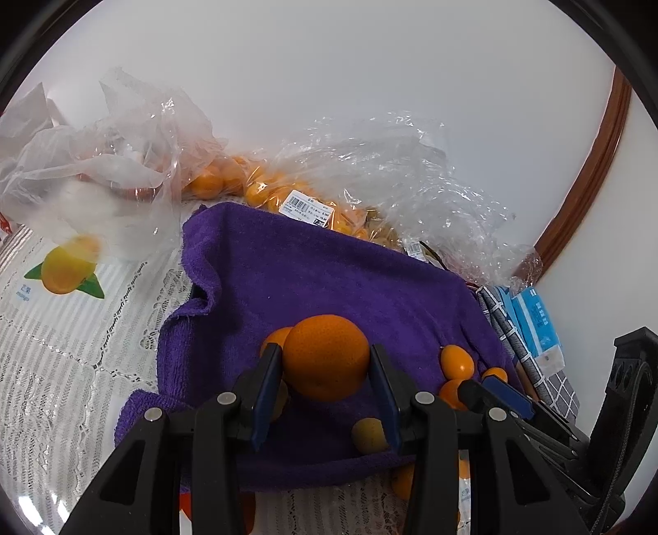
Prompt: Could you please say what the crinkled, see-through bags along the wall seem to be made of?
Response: They seem to be made of thin plastic.

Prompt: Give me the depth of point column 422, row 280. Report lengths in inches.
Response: 12.1

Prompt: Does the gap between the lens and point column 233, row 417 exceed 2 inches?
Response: Yes.

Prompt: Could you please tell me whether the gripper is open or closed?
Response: Open, at least partly.

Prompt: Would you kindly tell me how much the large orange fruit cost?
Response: I'm afraid I can't tell what the fruit cost from this photo.

